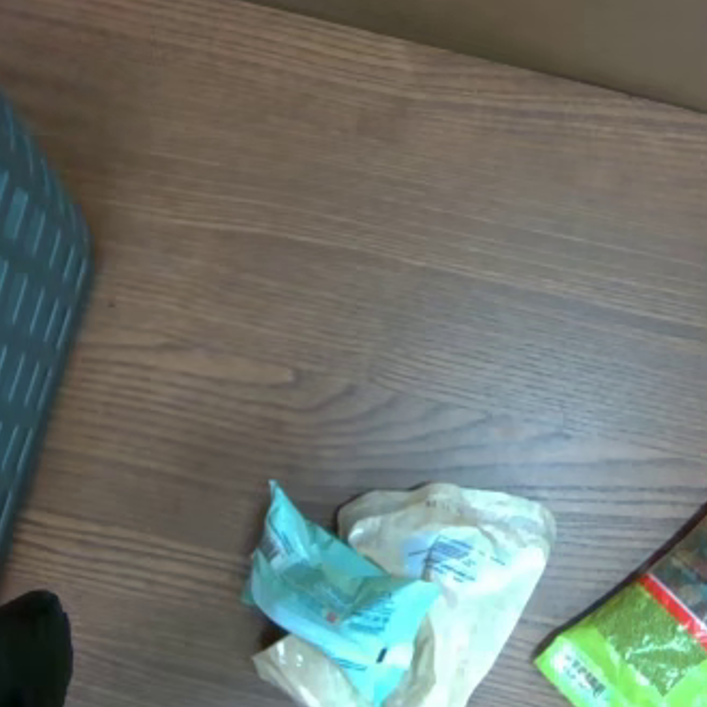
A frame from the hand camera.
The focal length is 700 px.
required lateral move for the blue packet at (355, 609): left
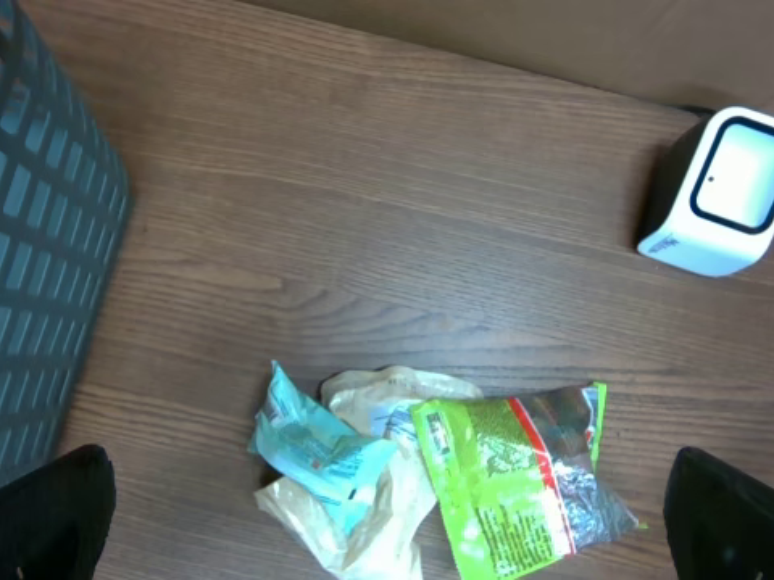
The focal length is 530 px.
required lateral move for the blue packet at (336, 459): left
